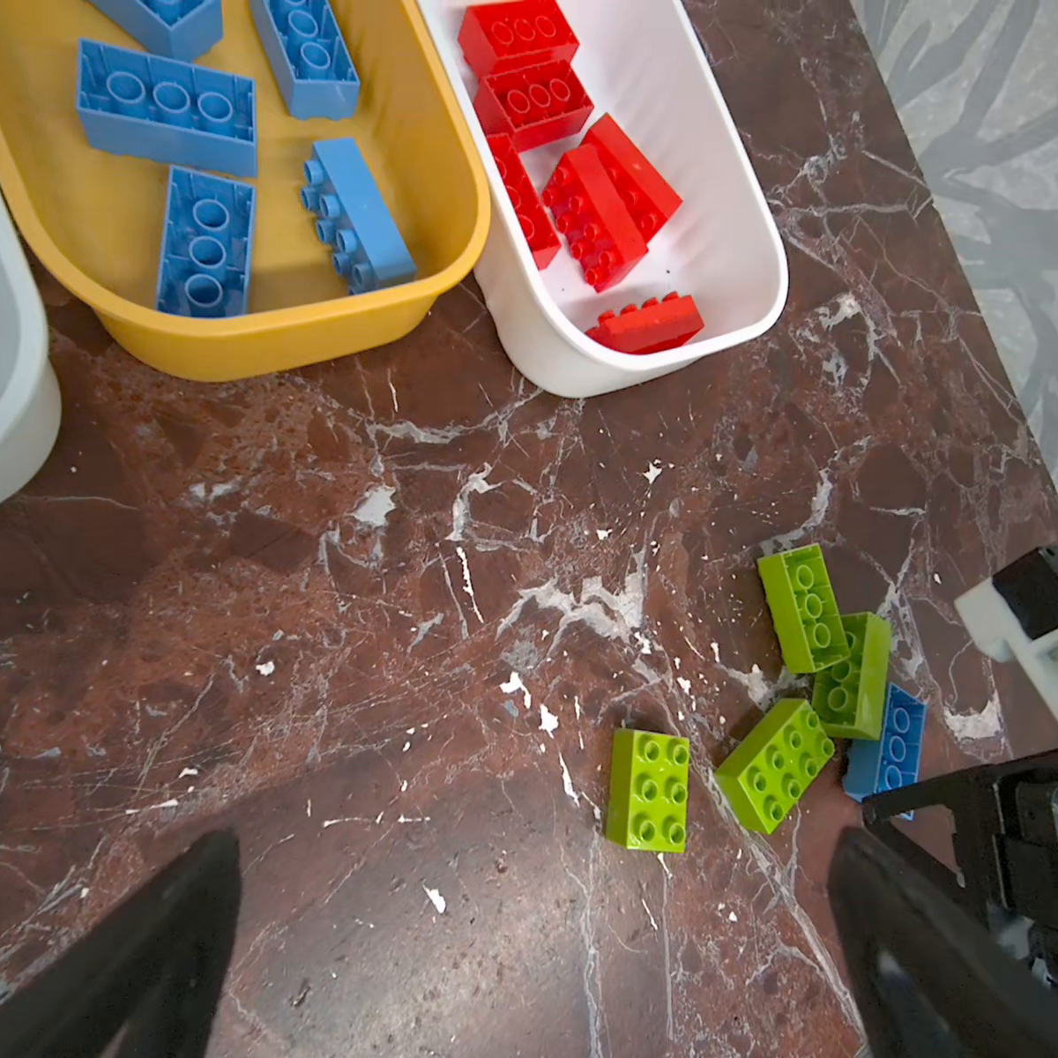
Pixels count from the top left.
If the yellow tub @ column 87, row 200 were slid sideways to the farther side edge of the photo, which edge would it reach, left or right?

right

Pulling the yellow tub @ column 87, row 200 to centre it in the picture: is the trailing edge its right or left side?

left

